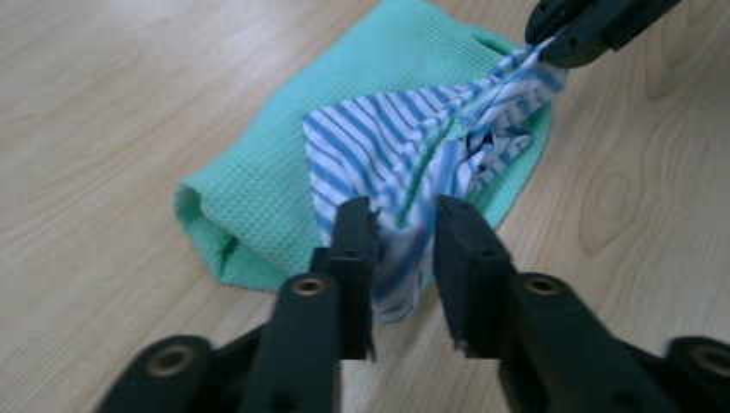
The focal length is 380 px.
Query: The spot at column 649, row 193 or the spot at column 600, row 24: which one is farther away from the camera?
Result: The spot at column 649, row 193.
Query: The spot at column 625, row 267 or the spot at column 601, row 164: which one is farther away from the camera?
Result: The spot at column 601, row 164.
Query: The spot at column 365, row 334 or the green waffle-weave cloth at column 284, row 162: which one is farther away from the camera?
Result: The green waffle-weave cloth at column 284, row 162.
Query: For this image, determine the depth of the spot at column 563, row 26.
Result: 5.6 inches.
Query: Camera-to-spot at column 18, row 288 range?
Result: 6.3 inches.
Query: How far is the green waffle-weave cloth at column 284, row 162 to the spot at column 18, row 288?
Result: 5.1 inches.
